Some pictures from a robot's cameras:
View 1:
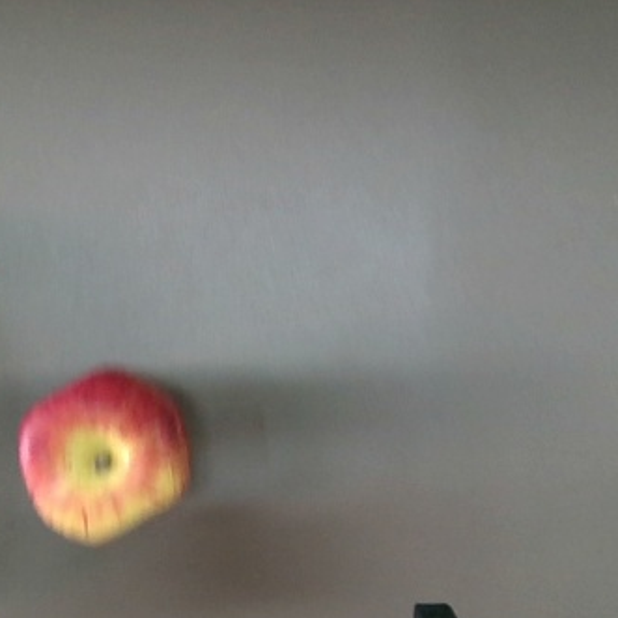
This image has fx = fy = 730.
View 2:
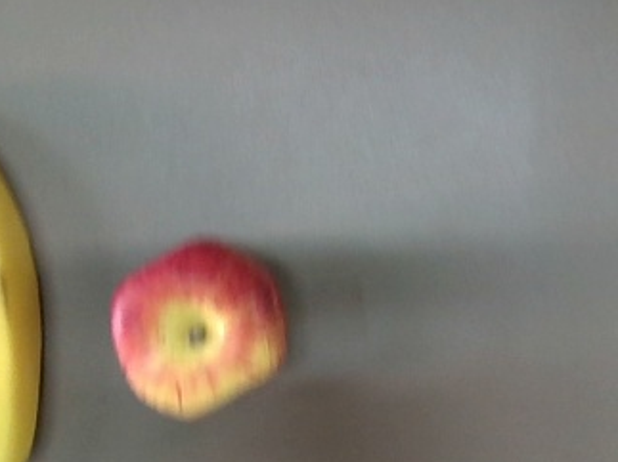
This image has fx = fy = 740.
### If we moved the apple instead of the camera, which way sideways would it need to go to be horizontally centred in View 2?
right

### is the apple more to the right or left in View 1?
left

